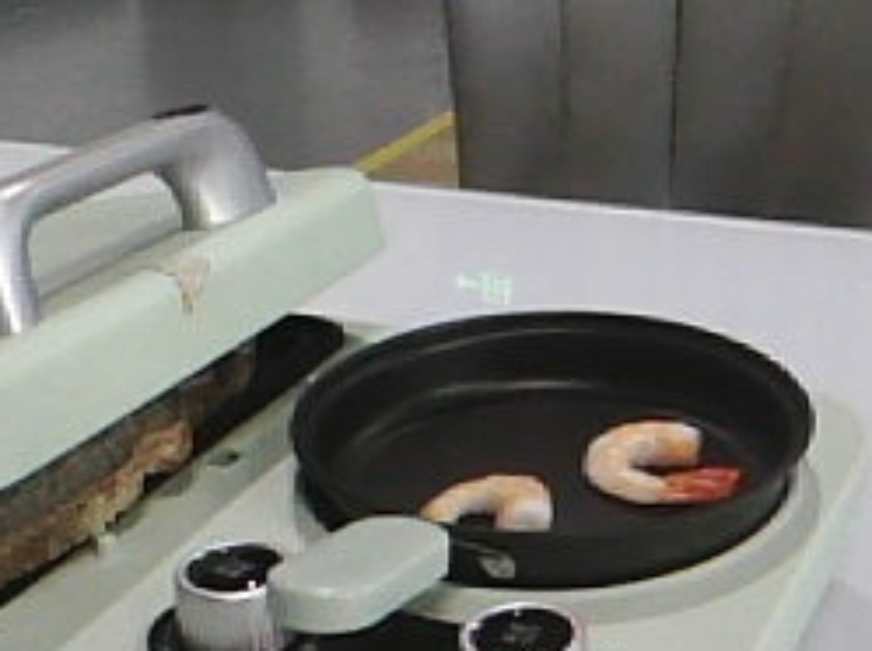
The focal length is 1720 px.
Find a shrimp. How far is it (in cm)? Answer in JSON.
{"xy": [513, 502], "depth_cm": 51.6}
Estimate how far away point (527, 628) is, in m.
0.43
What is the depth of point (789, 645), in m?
0.49
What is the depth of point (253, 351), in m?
0.65
